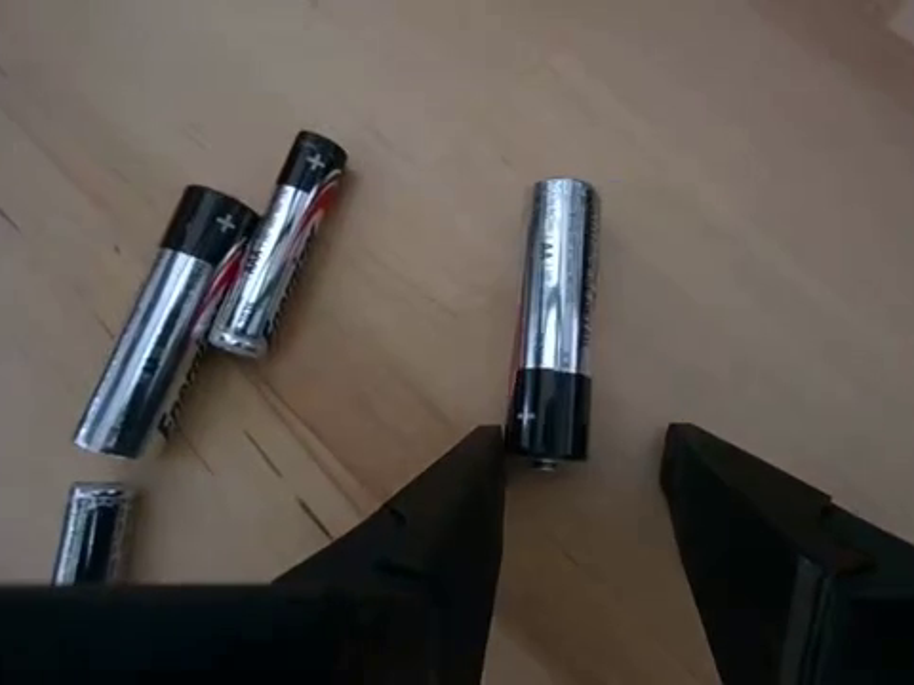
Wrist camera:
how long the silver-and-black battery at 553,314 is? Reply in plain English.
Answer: At its longest, the silver-and-black battery at 553,314 measures roughly 0.051 metres.
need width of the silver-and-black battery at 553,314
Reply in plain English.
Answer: The silver-and-black battery at 553,314 is approximately 0.011 metres in width.
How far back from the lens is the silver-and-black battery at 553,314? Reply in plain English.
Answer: In camera coordinates, the silver-and-black battery at 553,314 has a depth of 0.105 metres.
